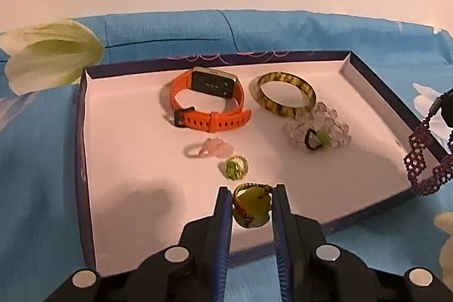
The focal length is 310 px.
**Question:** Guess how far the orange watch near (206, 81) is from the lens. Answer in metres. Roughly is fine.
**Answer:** 0.28

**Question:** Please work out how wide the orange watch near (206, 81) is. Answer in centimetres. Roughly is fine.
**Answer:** 6

